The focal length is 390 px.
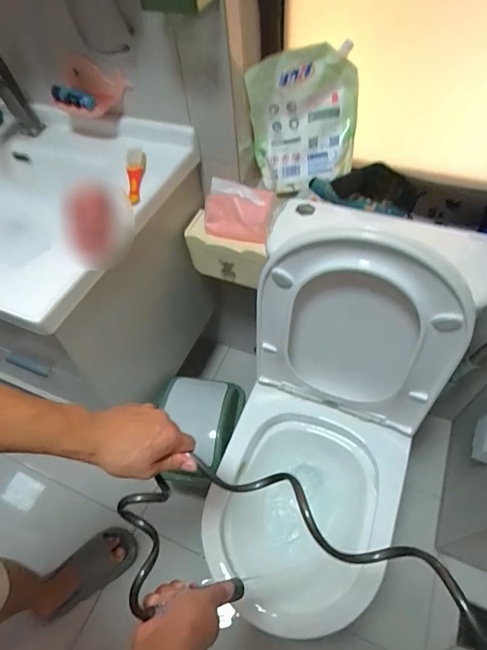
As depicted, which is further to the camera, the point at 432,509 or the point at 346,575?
the point at 432,509

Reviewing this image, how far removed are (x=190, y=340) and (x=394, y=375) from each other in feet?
2.129

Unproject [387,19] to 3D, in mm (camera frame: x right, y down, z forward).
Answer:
(343, -728, 933)

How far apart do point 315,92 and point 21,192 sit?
0.736 m

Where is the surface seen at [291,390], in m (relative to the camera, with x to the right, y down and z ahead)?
(0.113, 0.155, 0.925)

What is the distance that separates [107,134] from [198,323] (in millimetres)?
549

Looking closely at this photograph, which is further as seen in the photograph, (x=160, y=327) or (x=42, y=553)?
(x=42, y=553)

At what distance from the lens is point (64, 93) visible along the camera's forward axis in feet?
2.524

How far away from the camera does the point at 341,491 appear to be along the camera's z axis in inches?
36.38

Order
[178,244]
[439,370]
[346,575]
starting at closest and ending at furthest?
[439,370] < [346,575] < [178,244]

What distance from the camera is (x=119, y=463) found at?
423mm

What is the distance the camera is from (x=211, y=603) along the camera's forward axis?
45.1 centimetres

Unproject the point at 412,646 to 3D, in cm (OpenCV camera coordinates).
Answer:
(41.1, 78.1, 95.4)

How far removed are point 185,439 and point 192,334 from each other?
2.430 ft

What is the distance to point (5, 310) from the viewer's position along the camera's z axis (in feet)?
1.920

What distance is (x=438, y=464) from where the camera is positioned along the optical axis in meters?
1.237

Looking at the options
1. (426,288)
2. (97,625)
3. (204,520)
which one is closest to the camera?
(426,288)

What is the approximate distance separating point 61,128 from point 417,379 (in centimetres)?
94.5

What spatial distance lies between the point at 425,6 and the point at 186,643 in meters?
1.261

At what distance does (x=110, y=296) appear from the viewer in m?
1.112

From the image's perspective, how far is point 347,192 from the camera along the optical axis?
0.840 metres

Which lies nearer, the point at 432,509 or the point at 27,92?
the point at 27,92

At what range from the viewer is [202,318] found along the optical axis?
1178 millimetres
